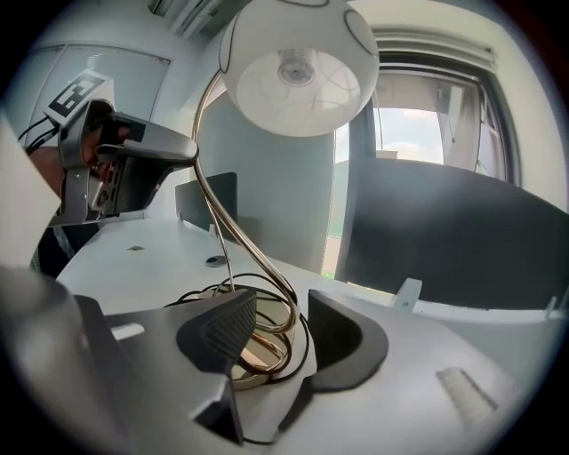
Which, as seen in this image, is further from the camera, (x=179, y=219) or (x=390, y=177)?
(x=179, y=219)

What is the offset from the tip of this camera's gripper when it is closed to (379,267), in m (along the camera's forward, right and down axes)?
(0.096, 0.175, 0.023)

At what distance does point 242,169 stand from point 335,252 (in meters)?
0.56

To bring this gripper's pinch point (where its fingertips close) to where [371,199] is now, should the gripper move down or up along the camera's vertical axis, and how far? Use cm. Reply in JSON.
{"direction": "up", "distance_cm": 9.5}

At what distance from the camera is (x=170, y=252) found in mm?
349

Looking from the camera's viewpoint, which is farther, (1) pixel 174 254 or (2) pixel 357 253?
(1) pixel 174 254

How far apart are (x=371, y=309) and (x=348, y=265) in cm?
8.9

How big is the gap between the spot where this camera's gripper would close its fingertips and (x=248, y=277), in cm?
19.3

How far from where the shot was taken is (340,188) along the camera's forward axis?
0.45m

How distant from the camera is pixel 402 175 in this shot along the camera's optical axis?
6.31 inches

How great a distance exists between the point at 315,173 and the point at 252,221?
0.35m

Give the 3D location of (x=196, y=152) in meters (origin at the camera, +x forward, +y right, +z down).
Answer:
(0.122, -0.096, -0.080)

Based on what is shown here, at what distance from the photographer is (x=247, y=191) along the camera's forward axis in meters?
0.61

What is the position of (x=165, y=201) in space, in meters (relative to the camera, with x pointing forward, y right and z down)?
(0.890, -0.972, -0.196)

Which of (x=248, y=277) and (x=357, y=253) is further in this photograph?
(x=248, y=277)

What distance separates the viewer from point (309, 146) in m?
0.43

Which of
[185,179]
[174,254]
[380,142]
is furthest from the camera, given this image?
[185,179]

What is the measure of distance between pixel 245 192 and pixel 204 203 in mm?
197

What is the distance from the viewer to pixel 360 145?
1.346 feet

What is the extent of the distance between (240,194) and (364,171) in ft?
1.87

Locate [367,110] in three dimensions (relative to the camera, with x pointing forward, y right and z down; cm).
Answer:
(36.7, 31.7, -43.4)

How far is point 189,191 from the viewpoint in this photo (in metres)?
0.61

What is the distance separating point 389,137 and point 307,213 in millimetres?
458

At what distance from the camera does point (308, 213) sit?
468 mm

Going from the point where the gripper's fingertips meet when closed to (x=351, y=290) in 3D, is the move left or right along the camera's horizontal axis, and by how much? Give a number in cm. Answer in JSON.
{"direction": "right", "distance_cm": 14.1}

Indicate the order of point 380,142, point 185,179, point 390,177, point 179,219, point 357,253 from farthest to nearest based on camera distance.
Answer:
point 185,179 > point 179,219 > point 380,142 > point 357,253 > point 390,177

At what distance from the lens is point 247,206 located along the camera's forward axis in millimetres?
625
